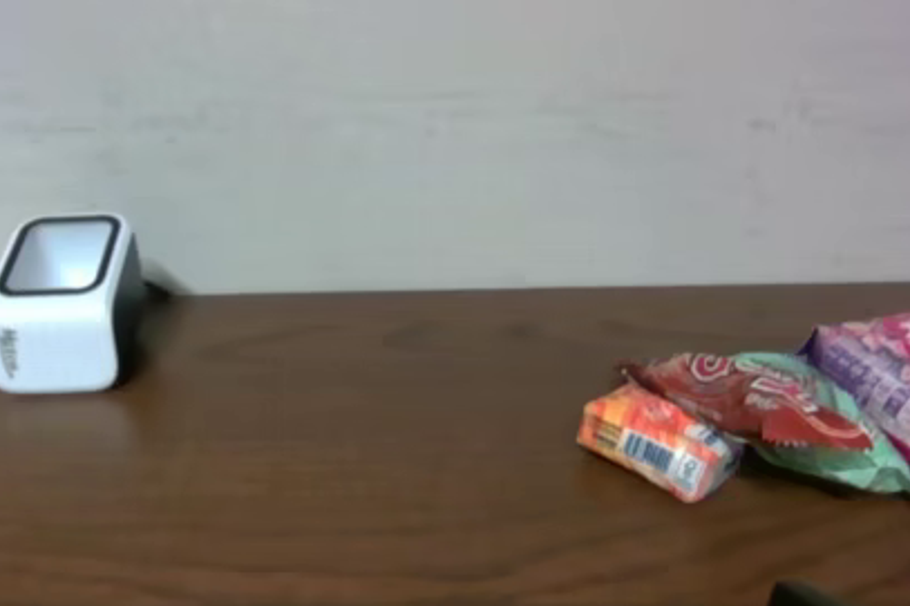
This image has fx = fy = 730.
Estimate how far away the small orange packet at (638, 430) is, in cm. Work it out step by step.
Physical size ≈ 7.7 cm
Edges: (589, 403), (724, 477)
Size in the image = √((724 − 589)² + (477 − 403)²) = 154 px
Depth = focal length × physical size ÷ size in the image = 730 × 7.7 ÷ 154 = 36.5 cm
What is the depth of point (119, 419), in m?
0.462
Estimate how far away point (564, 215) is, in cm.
59.1
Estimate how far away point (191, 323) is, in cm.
58.2
